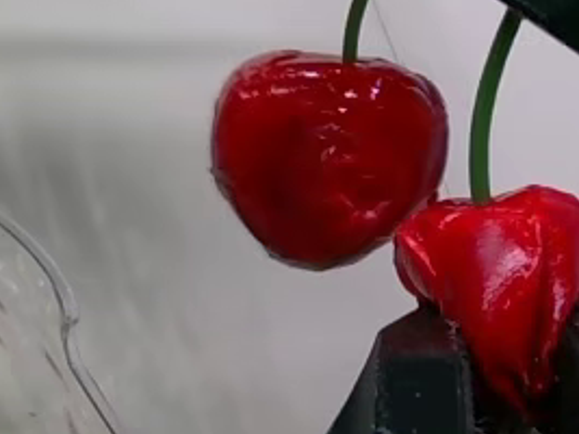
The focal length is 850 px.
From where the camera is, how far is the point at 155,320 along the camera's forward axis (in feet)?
0.88

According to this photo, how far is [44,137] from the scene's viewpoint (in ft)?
0.93

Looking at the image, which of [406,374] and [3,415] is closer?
[406,374]

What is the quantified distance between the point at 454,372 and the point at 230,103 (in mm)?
64

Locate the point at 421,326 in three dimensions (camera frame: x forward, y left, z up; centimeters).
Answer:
(8.4, -1.3, -1.1)

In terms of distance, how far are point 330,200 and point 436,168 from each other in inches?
0.65

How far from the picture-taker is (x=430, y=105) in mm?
122

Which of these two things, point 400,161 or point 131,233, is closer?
point 400,161

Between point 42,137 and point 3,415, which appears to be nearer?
point 3,415

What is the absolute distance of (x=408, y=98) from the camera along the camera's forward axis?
0.12 meters

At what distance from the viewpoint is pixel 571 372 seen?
7.7 centimetres

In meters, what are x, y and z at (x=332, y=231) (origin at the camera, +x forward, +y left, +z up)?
(0.125, -0.006, -0.002)

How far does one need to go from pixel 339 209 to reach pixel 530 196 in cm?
4.0

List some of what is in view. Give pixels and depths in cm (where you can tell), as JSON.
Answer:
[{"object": "held cherry", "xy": [497, 265], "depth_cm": 8.5}, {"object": "green stem", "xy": [486, 103]}]

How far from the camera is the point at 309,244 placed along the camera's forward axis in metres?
0.13

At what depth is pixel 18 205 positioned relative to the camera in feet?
0.88

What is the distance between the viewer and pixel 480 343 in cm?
8.2
